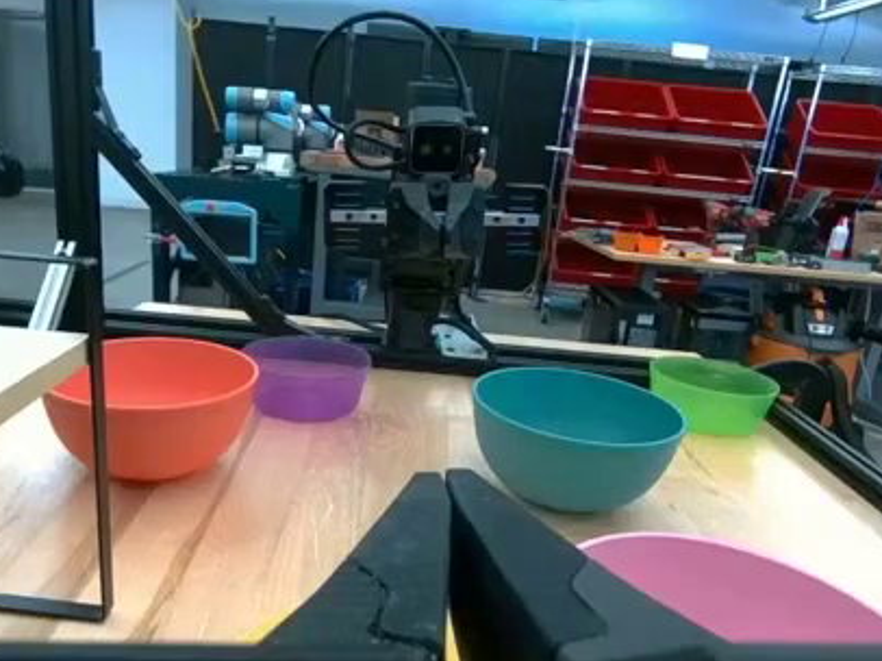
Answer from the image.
the blue bowl at (563, 451) side relative to gripper (left/right)	Right.
the pink bowl at (750, 599) ahead of fingertips along the tool axis	0.168 metres.
the pink bowl at (750, 599) lateral position vs fingertips	Right 0.164 metres.
required vertical fingertip shift to the pink bowl at (750, 599), wrist frame	Down 0.151 metres.
